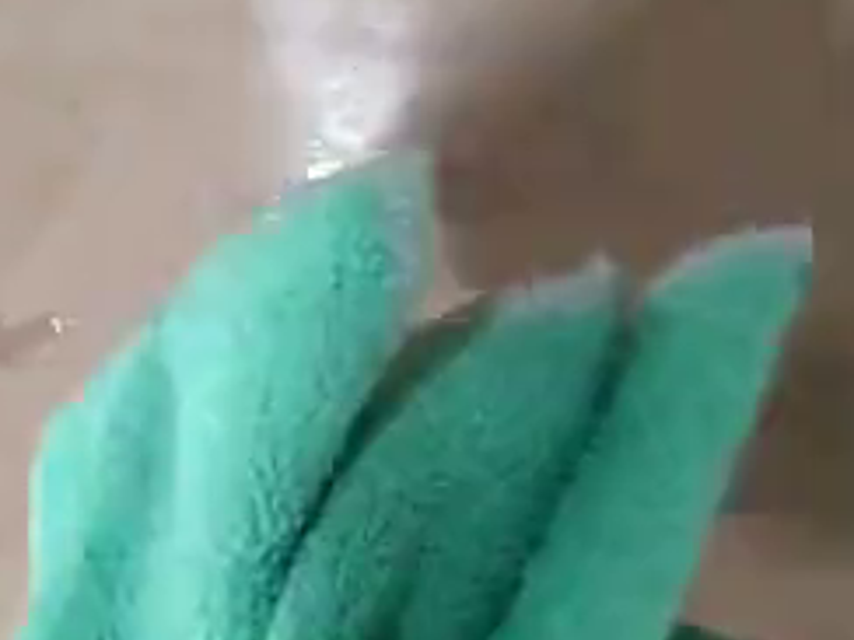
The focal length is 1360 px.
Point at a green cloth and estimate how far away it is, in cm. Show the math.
Position in the image: (320, 519)
Edges: (34, 545), (691, 565)
Apparent size = √((691 − 34)² + (565 − 545)²) = 657 px
Physical size ≈ 9.6 cm
Depth = focal length × physical size ÷ apparent size = 1360 × 9.6 ÷ 657 = 19.9 cm
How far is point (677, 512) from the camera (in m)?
0.180
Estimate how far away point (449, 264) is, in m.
0.292
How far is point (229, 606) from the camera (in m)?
0.180
